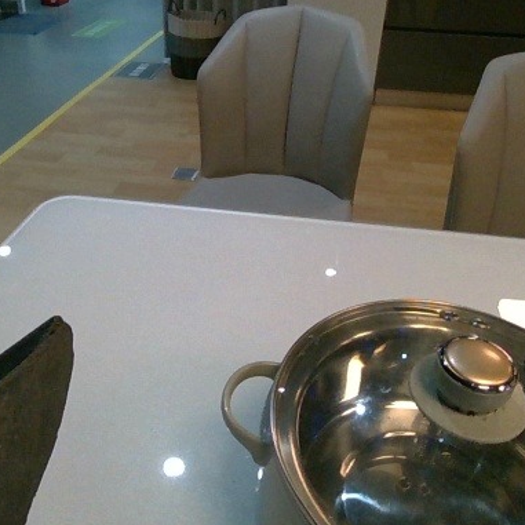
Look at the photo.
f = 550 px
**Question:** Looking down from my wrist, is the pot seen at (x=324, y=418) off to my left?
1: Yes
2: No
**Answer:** 2

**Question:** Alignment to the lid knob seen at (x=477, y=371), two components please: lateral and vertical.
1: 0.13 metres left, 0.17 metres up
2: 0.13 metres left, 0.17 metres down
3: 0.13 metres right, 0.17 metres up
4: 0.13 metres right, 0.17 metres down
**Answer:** 4

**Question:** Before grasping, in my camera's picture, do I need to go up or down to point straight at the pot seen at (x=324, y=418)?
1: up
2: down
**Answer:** 2

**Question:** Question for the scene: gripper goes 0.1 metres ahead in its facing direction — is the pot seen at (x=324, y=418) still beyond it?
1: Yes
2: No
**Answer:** 1

